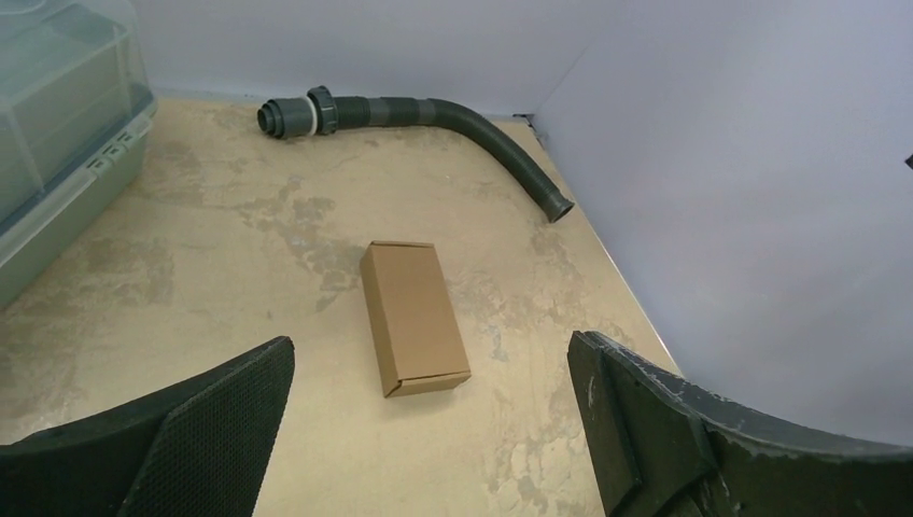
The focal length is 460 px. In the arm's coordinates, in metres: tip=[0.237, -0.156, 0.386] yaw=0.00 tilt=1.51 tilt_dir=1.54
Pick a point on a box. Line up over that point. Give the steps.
Box: at (423, 363)
Where the gripper would land: below the image
Gap right in the image ≈ 0.126 m
Gap up in the image ≈ 0.154 m
Image right, in the arm's axes = (cos(yaw), sin(yaw)) = (cos(0.00), sin(0.00)) = (1.000, 0.000)
Image up, in the arm's axes = (-sin(yaw), cos(yaw)) = (0.000, 1.000)
Move = gap right × image right + gap up × image up = 0.126 × (1.000, 0.000) + 0.154 × (0.000, 1.000) = (0.126, 0.154) m
Goal = tip + move = (0.237, -0.156) + (0.126, 0.154) = (0.363, -0.002) m
Distance to move = √(0.126² + 0.154²) = 0.199 m
Lined up to begin with (within 0.02 m)? 0.199 ≥ 0.02, so no
